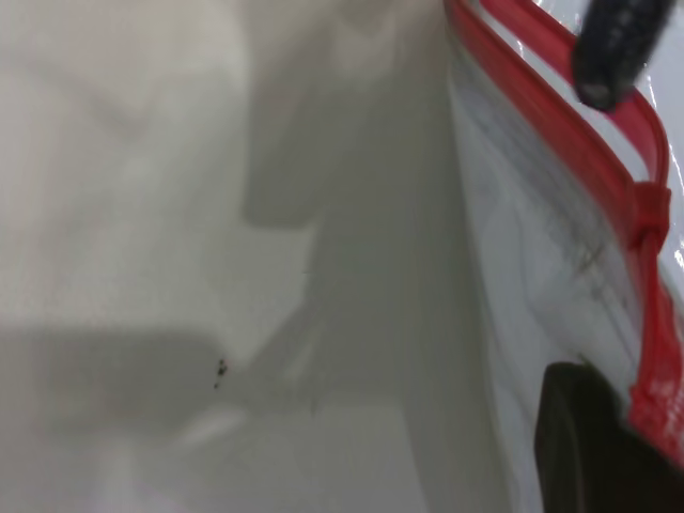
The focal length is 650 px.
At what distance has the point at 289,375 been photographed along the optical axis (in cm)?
19.1

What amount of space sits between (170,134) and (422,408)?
0.371 ft

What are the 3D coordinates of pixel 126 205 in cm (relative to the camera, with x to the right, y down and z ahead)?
(-5.9, -1.6, 17.4)

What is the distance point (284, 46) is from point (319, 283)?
7.4cm

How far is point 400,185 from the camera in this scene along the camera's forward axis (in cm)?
21.5

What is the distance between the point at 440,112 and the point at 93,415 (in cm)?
14.7

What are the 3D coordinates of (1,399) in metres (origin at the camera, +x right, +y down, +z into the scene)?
(-0.082, 0.032, 0.155)

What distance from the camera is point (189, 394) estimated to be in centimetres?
17.9

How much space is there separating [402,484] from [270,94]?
0.410ft

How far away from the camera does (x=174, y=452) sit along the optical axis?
0.573 ft

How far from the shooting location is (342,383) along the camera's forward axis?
0.651ft

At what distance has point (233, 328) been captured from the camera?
18.4 cm

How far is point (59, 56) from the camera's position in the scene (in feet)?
0.570

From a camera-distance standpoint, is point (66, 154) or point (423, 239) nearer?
point (66, 154)

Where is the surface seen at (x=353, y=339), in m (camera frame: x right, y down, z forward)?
(0.001, 0.023, 0.202)

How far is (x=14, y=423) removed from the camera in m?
0.156

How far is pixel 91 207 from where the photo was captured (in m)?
0.170

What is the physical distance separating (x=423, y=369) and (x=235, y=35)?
0.388 feet

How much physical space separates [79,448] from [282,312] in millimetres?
63

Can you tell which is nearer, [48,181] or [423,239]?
[48,181]
